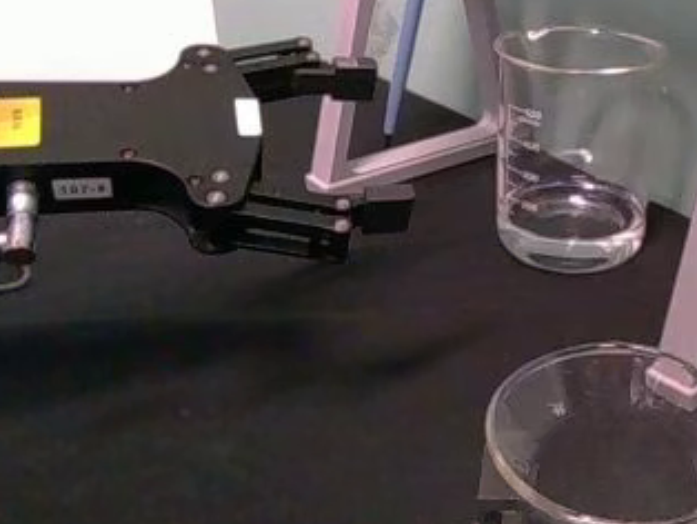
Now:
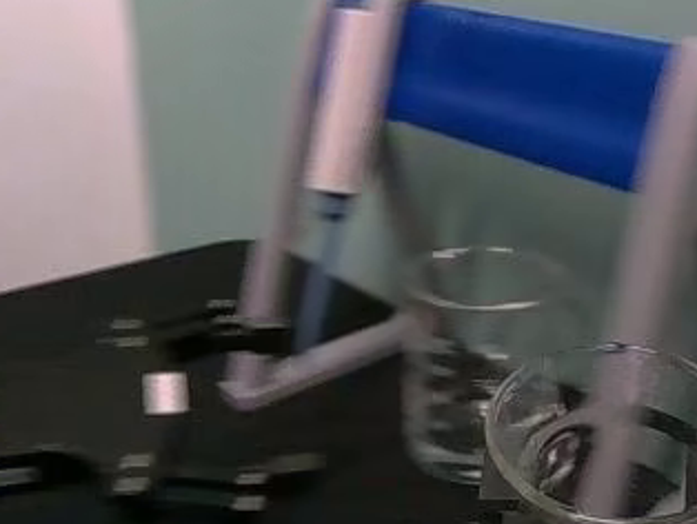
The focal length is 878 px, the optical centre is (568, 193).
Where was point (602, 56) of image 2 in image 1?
out of view
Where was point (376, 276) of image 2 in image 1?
[454, 82]
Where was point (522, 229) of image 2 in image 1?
[615, 18]
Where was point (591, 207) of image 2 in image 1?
out of view
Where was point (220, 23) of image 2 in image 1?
out of view
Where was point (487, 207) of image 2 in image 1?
out of view
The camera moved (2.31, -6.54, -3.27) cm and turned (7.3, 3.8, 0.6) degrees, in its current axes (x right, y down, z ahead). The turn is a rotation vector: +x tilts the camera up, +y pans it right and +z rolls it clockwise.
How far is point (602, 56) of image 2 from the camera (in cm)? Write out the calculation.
Match in image 1: out of view, so can't triangulate
Estimated depth ≈ 40.5 cm
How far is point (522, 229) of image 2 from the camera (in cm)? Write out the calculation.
Match in image 1: (615, 18)
Lens distortion: small
Without the rotation = (615, 18) rotated by (-7.3, -3.8, -0.6) degrees = (555, 132)
Shift in y = 132 − 229 = -97 px
Pixels from centre = 132 − 193 = -61 px
Depth = (focal length × move down − pixels from centre × move ahead) ÷ shift = (878 × (-6.54) − (-61) × (-3.27)) ÷ (-97) = (-5742.12 − 199.47) ÷ (-97) = -5941.59 ÷ (-97) = 61.3 cm
